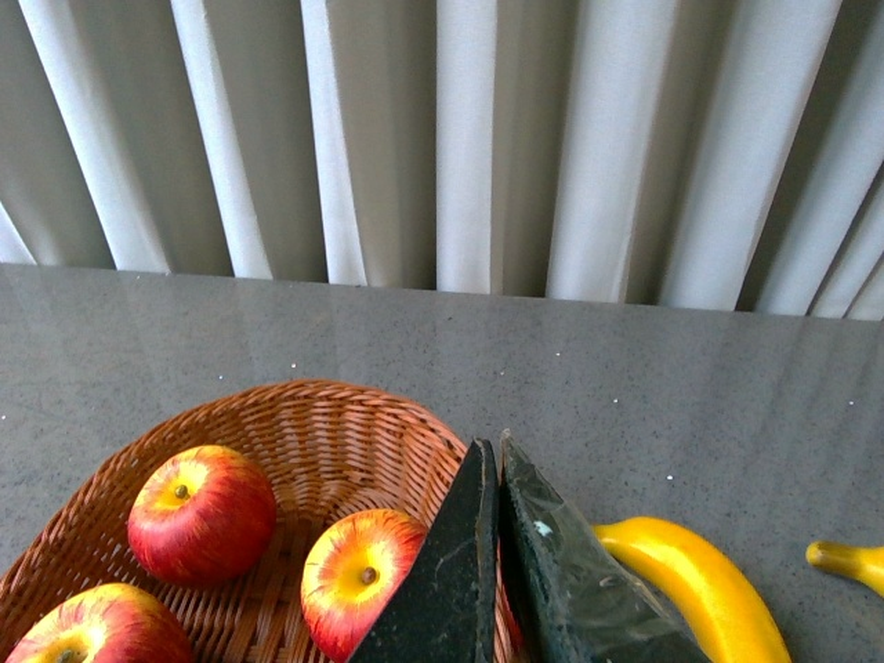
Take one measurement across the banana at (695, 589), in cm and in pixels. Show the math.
Actual span ≈ 3.9 cm
Endpoints: (677, 607), (728, 559)
Span in pixels = √((728 − 677)² + (607 − 559)²) = 70 px
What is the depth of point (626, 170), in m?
0.527
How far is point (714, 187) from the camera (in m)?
0.543
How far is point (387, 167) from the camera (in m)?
0.571
